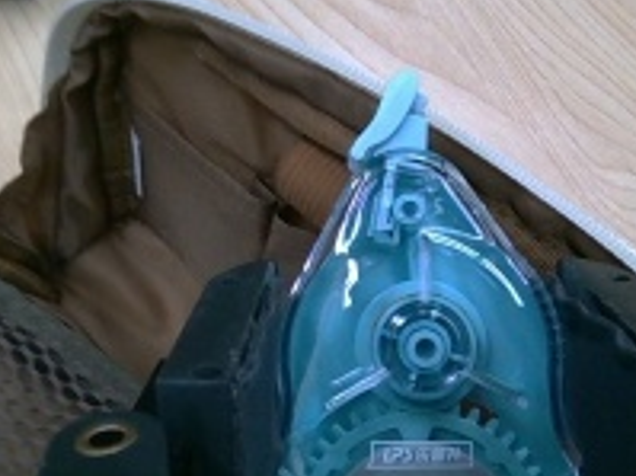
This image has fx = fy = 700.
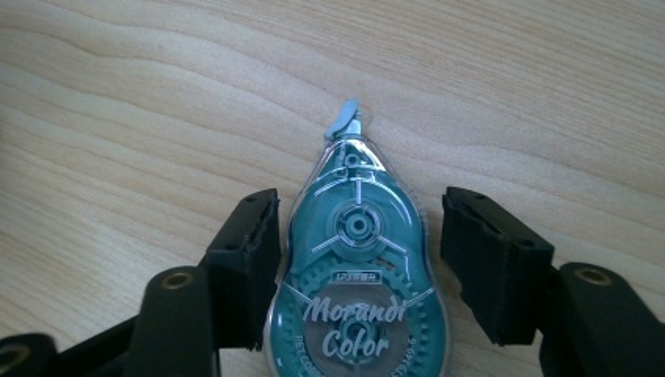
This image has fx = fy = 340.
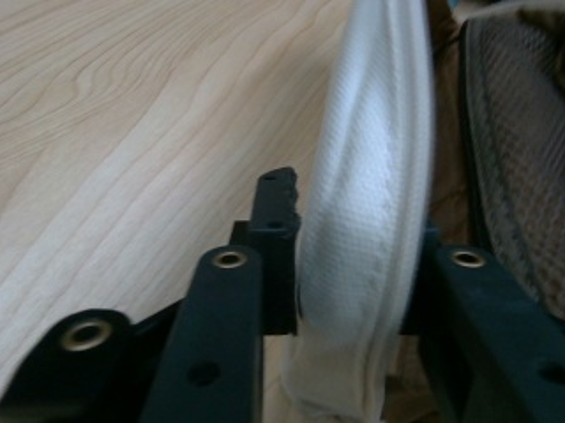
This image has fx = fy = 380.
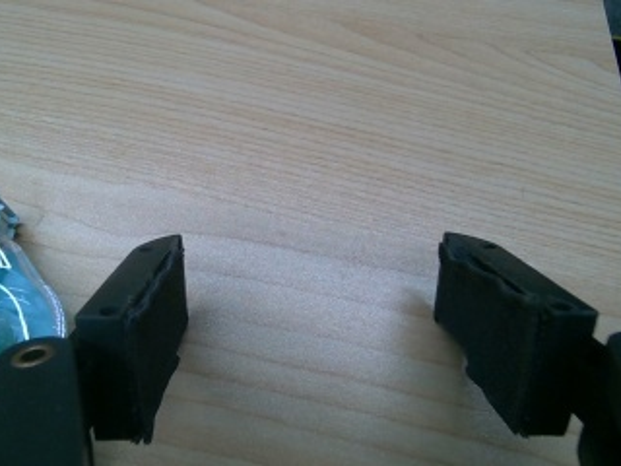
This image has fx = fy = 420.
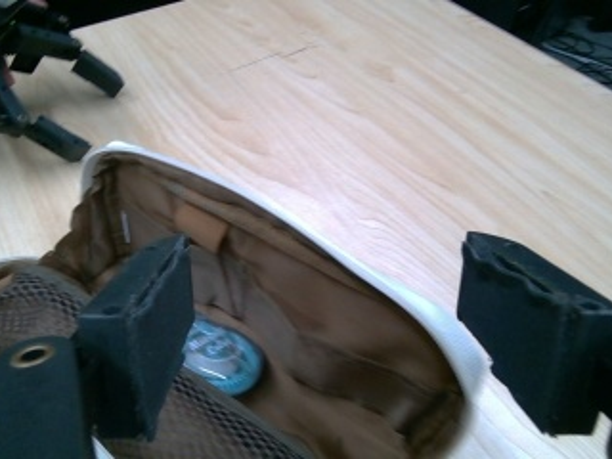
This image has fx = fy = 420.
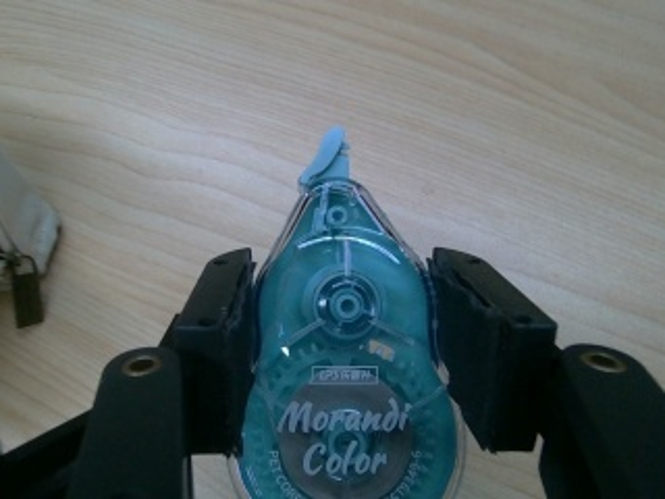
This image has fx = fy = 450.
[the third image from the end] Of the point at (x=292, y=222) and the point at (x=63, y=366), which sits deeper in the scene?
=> I think the point at (x=292, y=222).
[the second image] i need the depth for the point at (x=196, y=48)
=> I'd estimate 12.7 cm.
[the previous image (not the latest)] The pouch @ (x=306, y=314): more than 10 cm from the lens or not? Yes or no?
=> yes
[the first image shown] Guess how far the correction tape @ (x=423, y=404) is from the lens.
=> 7.7 cm, roughly.
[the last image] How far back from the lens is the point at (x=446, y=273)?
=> Somewhere near 8.8 cm.
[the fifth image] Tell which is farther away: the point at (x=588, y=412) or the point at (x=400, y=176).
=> That's the point at (x=400, y=176).
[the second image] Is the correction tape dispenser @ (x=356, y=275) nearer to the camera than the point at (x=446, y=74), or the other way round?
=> The correction tape dispenser @ (x=356, y=275).
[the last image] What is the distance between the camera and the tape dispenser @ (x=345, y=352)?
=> Maybe 7.8 cm.
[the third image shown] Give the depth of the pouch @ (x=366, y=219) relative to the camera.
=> 7.2 cm, roughly.
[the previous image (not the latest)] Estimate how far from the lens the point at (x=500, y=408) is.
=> I'd say 23.4 cm.
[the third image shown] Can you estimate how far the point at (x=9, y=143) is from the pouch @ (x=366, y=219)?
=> roughly 16.0 cm
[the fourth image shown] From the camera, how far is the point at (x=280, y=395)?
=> Depth: 9.7 cm.
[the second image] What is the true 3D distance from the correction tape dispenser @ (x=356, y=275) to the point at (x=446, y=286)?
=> roughly 3.1 cm
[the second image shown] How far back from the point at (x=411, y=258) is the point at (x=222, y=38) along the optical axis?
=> Depth difference is 3.4 cm.
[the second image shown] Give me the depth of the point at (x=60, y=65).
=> Looks like 12.7 cm.
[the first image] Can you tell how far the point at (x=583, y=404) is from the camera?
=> 7.9 cm, roughly.
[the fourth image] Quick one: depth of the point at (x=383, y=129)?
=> That's 14.2 cm.
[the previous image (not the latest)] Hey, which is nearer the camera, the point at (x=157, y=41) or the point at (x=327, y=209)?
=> the point at (x=327, y=209)
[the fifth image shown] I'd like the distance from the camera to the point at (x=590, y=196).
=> Roughly 33.8 cm from the viewpoint.
